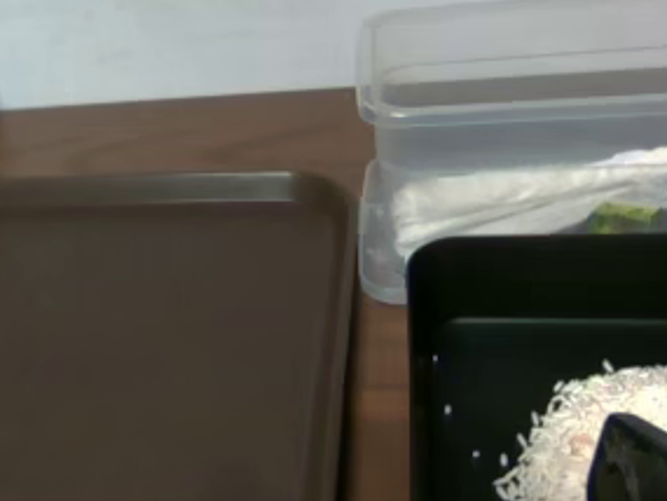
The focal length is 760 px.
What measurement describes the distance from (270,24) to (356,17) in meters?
0.07

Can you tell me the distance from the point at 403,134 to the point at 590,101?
0.245 ft

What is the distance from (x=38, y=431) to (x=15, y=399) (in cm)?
2.7

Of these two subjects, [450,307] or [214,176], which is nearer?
[450,307]

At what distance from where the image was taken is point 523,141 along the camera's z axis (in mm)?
342

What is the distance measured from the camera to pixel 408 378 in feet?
1.04

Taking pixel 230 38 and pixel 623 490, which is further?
pixel 230 38

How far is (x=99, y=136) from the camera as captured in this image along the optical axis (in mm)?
570

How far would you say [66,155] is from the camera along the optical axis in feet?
1.80

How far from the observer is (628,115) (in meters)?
0.34

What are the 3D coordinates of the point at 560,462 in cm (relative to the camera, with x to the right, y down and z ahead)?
(8.1, 7.8, 30.3)

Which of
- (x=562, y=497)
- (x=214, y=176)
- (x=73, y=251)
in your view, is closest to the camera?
(x=562, y=497)

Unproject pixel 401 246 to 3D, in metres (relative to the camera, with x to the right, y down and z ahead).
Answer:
(0.032, -0.002, 0.396)

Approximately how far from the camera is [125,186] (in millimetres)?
485

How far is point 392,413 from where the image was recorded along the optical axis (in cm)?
33.1

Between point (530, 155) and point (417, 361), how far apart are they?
103mm

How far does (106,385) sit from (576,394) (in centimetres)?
20.3

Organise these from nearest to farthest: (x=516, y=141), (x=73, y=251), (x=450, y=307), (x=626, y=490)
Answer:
(x=626, y=490)
(x=516, y=141)
(x=450, y=307)
(x=73, y=251)

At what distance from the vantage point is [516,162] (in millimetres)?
355

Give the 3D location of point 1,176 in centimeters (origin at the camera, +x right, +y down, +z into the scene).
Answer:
(-24.5, -5.4, 52.7)

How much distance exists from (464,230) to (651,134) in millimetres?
90

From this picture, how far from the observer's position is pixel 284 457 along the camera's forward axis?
31.1 centimetres

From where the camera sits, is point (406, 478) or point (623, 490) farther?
point (406, 478)
